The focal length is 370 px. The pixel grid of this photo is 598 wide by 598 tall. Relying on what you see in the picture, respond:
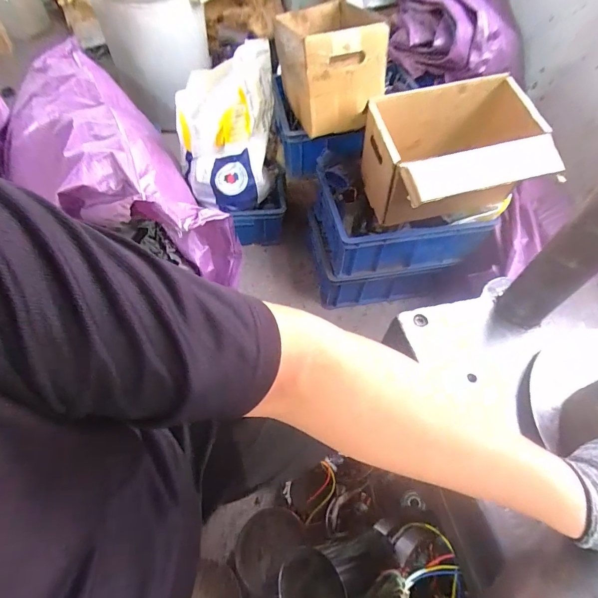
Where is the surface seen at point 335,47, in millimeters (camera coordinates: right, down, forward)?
(76, -520, 763)

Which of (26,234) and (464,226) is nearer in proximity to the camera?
(26,234)

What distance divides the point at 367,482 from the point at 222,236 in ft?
1.994

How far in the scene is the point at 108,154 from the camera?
684mm

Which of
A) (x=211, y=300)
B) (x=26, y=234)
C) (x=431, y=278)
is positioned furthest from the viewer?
(x=431, y=278)

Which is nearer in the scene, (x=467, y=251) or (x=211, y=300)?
(x=211, y=300)

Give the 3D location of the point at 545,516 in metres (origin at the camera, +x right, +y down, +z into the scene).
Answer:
(0.193, 0.171, 0.289)

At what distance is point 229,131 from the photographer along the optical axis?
3.115ft

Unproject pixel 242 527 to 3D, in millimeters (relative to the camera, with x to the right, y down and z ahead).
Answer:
(-115, 464, 747)

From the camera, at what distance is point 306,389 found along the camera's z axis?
0.269 metres

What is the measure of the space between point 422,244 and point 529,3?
30.49 inches

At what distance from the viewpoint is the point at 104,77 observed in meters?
1.057

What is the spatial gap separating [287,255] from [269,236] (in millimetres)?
80

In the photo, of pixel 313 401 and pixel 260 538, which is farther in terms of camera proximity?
pixel 260 538

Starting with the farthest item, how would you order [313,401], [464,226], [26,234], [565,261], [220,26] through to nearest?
1. [220,26]
2. [464,226]
3. [565,261]
4. [313,401]
5. [26,234]

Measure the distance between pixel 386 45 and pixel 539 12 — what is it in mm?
600

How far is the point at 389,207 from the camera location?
2.710 feet

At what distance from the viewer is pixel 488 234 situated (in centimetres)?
91.1

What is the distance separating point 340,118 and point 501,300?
0.567 m

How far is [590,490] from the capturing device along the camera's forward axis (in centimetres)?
28.5

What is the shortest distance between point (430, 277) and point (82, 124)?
0.899 meters

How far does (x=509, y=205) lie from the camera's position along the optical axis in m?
0.874

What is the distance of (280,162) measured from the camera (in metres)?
1.099
